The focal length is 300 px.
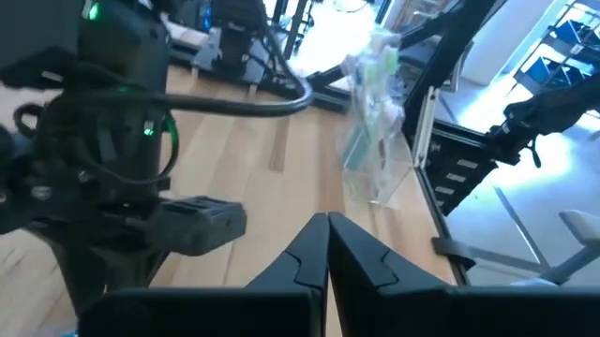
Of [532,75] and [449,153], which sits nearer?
[449,153]

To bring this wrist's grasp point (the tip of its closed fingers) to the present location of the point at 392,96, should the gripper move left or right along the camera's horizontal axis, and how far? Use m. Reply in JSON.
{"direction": "right", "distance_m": 0.100}

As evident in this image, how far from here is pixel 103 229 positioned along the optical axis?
0.598 feet

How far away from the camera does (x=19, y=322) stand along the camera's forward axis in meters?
0.22

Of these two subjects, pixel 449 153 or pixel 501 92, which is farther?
pixel 501 92

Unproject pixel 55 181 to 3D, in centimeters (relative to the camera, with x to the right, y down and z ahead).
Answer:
(-11.9, 0.5, 14.4)

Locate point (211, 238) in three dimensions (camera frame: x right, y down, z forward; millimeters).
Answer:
(-48, 35, 159)

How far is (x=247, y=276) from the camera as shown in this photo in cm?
29.7

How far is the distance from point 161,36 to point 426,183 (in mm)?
454

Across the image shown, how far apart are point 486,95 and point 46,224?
451.1cm

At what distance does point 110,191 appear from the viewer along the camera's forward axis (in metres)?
0.17

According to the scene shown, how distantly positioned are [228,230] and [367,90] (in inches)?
10.27

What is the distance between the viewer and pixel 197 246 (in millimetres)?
154

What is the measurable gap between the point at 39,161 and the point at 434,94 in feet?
1.88

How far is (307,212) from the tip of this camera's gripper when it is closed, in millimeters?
276

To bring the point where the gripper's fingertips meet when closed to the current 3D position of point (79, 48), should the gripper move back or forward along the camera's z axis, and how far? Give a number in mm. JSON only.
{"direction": "forward", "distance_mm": 23}

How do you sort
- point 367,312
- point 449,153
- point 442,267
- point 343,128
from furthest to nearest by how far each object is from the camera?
point 449,153 > point 343,128 > point 442,267 > point 367,312

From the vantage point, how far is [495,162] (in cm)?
65.3

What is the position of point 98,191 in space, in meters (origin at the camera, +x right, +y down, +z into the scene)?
(-0.114, 0.011, 0.169)

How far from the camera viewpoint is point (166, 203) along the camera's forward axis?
0.17 metres

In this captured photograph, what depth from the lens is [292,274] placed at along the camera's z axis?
0.06m

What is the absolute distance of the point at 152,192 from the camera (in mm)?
195

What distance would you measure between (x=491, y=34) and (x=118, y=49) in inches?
179.17

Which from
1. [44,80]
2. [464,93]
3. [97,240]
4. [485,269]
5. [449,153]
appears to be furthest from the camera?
[464,93]

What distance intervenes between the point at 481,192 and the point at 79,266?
2491 mm

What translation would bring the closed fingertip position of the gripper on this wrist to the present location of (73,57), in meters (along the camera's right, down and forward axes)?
(-0.106, -0.067, 0.016)

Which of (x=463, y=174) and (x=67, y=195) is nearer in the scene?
(x=67, y=195)
